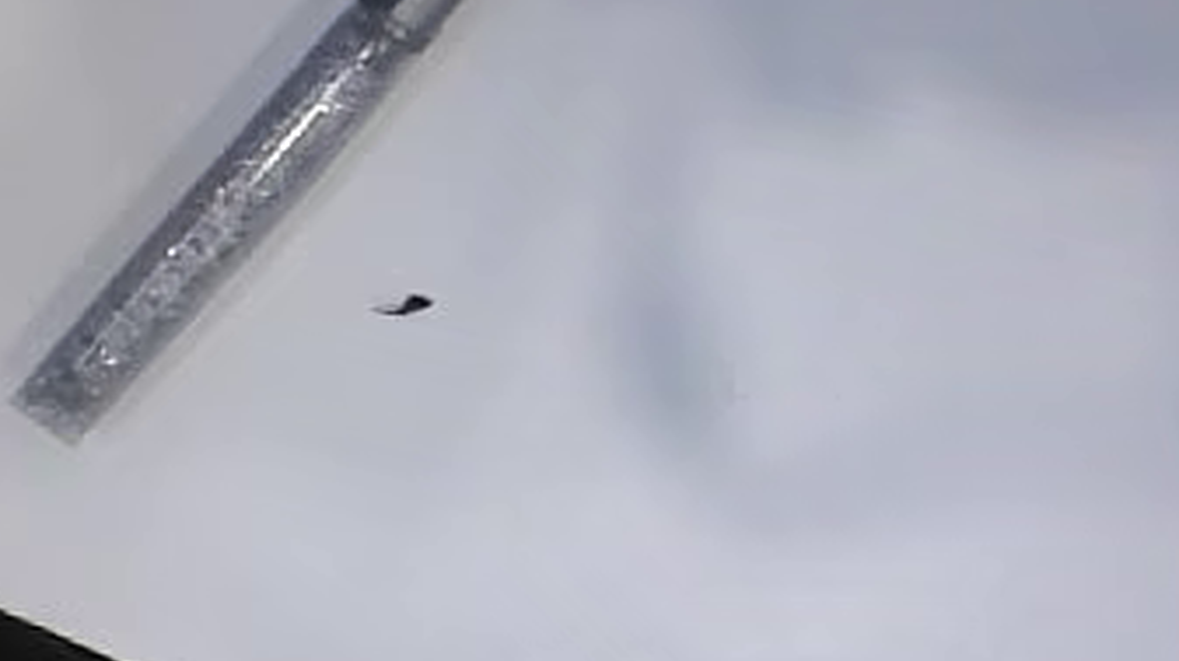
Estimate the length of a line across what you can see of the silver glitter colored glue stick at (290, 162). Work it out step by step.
Physical size ≈ 1.5 cm
Edge pixels: (248, 125), (314, 183)
Size in pixels = √((314 - 248)² + (183 - 125)²) = 88 px
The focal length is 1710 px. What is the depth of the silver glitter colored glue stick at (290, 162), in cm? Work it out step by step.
Distance from the camera = focal length · physical size / size in pixels = 1710 · 1.5 / 88 = 29.1 cm
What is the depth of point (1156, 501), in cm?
30.1
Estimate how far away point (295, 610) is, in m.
0.323
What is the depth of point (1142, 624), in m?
0.305
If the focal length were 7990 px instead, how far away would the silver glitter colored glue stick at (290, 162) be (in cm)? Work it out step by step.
Distance from the camera = focal length · physical size / size in pixels = 7990 · 1.5 / 88 = 136.2 cm
